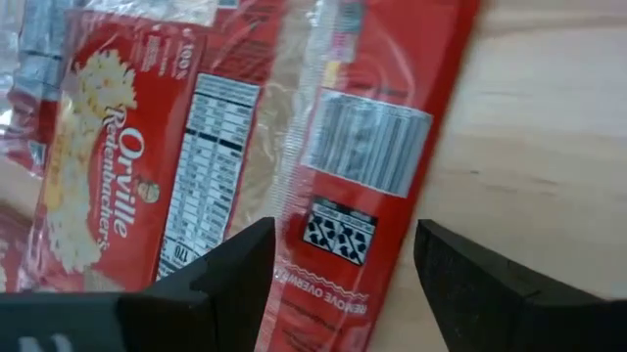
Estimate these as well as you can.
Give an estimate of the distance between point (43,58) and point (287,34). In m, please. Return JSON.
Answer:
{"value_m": 0.167}
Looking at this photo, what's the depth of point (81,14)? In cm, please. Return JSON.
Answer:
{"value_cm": 16.8}
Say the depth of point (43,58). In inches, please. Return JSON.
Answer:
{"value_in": 7.2}
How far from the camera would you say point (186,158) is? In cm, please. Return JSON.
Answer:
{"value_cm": 13.3}
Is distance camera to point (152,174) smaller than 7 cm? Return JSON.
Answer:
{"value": false}
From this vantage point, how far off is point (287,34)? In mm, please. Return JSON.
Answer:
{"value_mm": 113}
